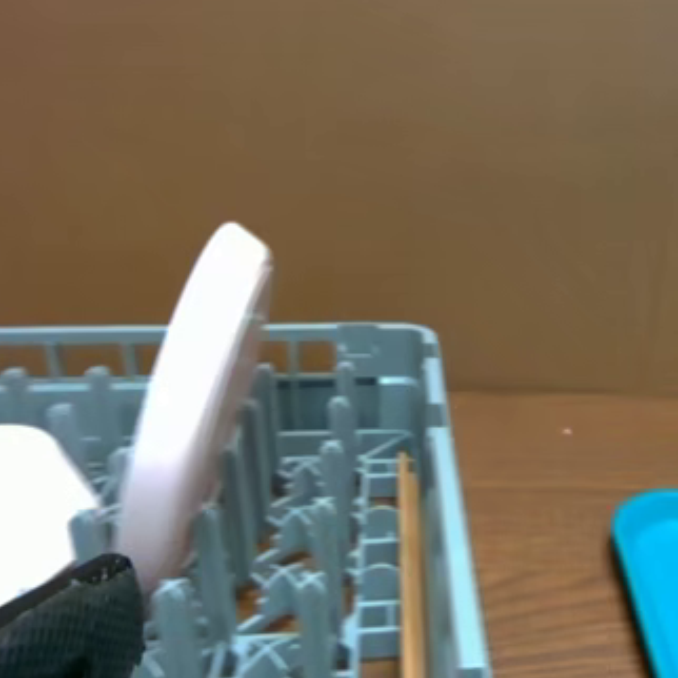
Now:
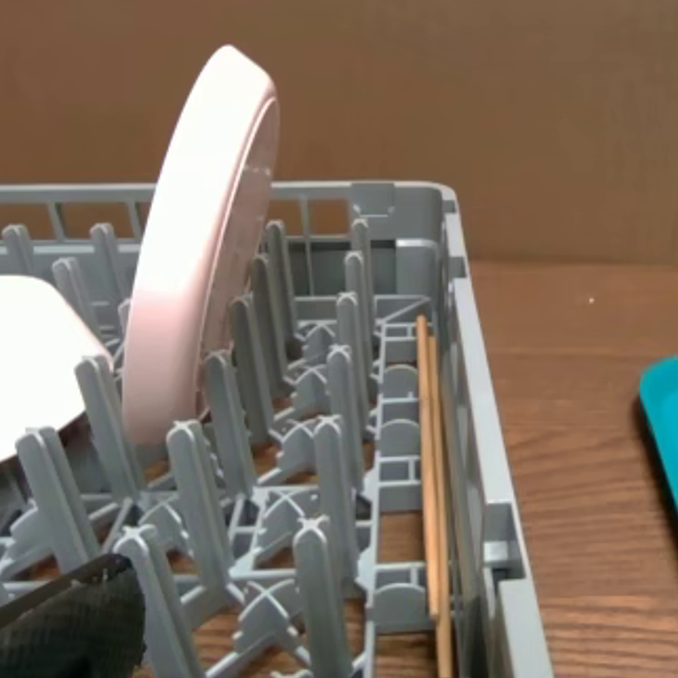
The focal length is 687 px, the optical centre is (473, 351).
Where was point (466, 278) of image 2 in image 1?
[444, 424]
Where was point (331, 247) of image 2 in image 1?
[316, 384]
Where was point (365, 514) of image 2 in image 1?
[344, 663]
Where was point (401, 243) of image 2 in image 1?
[383, 380]
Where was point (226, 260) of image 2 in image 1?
[221, 417]
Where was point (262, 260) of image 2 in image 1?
[251, 404]
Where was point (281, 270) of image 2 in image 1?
[268, 410]
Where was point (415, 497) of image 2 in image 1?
[395, 644]
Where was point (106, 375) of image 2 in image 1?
[98, 524]
